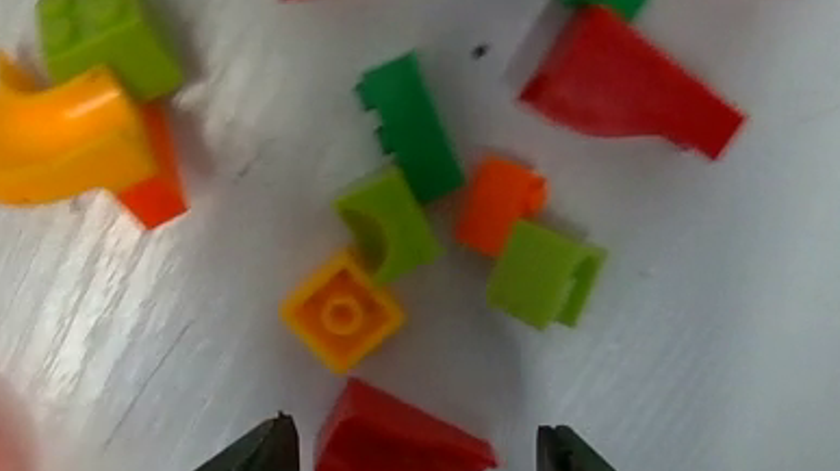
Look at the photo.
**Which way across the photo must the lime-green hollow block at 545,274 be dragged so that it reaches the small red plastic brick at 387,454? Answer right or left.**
left

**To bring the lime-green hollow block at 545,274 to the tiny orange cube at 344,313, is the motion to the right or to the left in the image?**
left

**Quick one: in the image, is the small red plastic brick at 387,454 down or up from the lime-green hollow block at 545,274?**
down

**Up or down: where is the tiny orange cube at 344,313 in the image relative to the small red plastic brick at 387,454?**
up

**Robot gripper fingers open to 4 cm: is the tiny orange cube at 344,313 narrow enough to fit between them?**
yes

